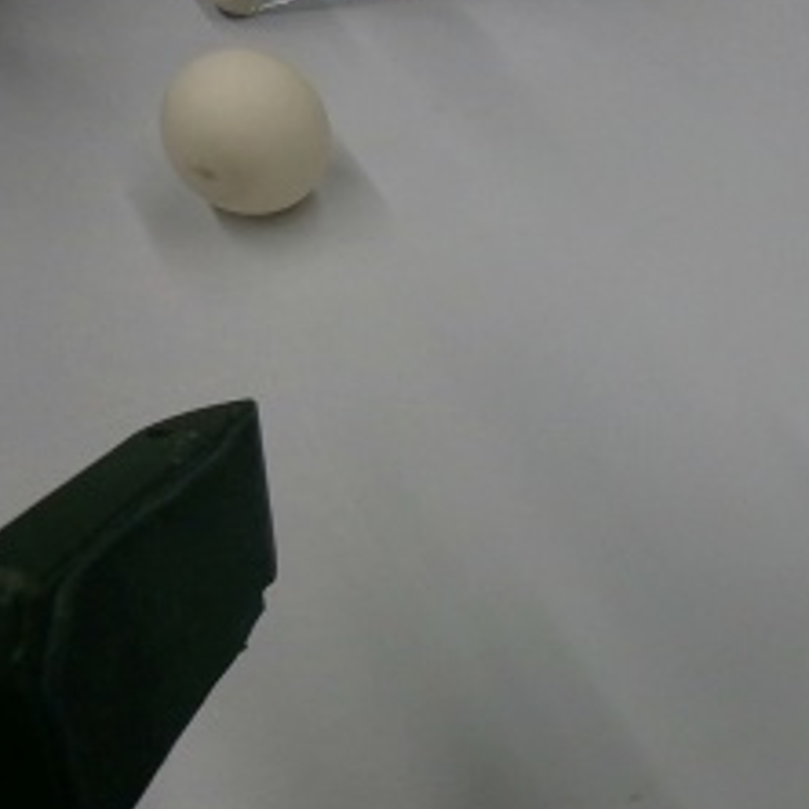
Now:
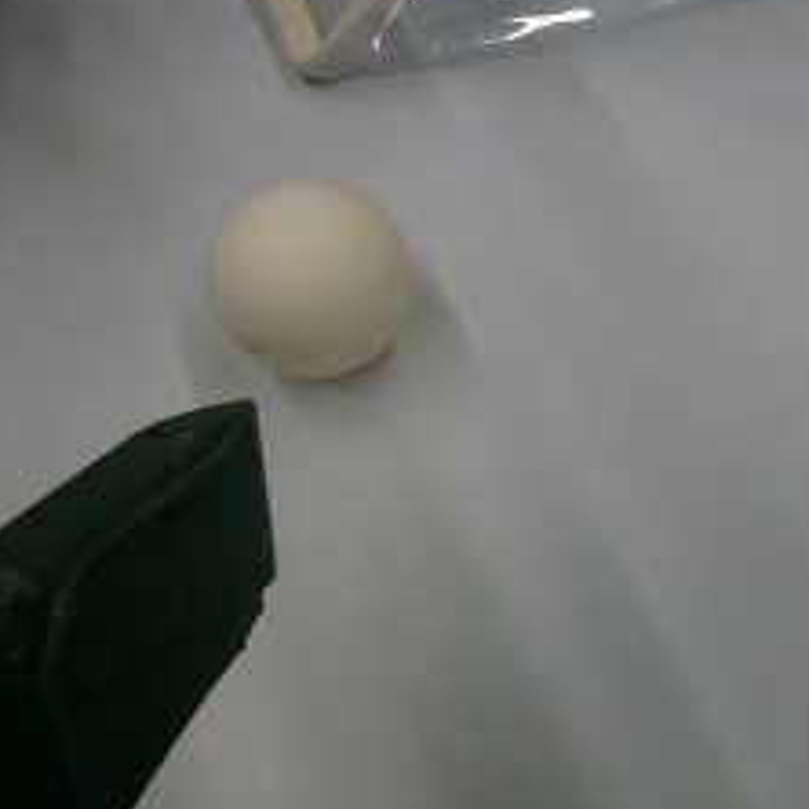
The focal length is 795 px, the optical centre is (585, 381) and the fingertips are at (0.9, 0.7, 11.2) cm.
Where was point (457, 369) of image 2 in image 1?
[374, 219]
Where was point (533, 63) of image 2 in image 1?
[422, 4]
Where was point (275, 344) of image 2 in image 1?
[222, 167]
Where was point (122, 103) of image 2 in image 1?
[61, 33]
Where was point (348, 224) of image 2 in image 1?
[280, 80]
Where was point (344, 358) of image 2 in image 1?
[279, 187]
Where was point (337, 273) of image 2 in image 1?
[272, 110]
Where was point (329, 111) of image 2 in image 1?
[248, 38]
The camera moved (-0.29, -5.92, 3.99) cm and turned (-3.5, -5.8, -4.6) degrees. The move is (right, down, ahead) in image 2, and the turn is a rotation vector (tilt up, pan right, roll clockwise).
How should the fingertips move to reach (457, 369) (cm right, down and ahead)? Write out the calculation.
Same point in image 1: (374, 219)
Lens distortion: small
With the camera's turn undone = (374, 219) rotated by (3.5, 5.8, 4.6) degrees = (471, 158)
Parallax in y = 158 - 369 = -211 px
Pixels from centre = 158 - 381 = -223 px
Depth = (focal length * move down - pixels from centre * move ahead) / parallax = (795 * (-5.92) - (-223) * 3.99) / (-211) = (-4706.4 - (-889.77)) / (-211) = -3816.63 / (-211) = 18.1 cm
Right of the camera = (x - centre x) * depth / focal length = (457 - 585) * 18.1 / 795 = -2.9 cm
Down from the camera = (y - centre y) * depth / focal length = (369 - 381) * 18.1 / 795 = -0.3 cm
Offset = (right, down, depth) - fingertips = (-2.9, -0.3, 18.1) - (0.9, 0.7, 11.2) = (-3.8, -1.0, 6.9) cm
Between the fingers? no
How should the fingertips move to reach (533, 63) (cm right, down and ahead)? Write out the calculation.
Same point in image 1: (422, 4)
Lens distortion: small
With the camera's turn undone = (422, 4) rotated by (3.5, 5.8, 4.6) degrees = (534, -61)
Parallax in y = -61 - 63 = -124 px
Pixels from centre = -61 - 381 = -442 px
Depth = (focal length * move down - pixels from centre * move ahead) / parallax = (795 * (-5.92) - (-442) * 3.99) / (-124) = (-4706.4 - (-1763.58)) / (-124) = -2942.82 / (-124) = 23.7 cm
Right of the camera = (x - centre x) * depth / focal length = (533 - 585) * 23.7 / 795 = -1.6 cm
Down from the camera = (y - centre y) * depth / focal length = (63 - 381) * 23.7 / 795 = -9.5 cm
Offset = (right, down, depth) - fingertips = (-1.6, -9.5, 23.7) - (0.9, 0.7, 11.2) = (-2.5, -10.2, 12.5) cm
Between the fingers? no
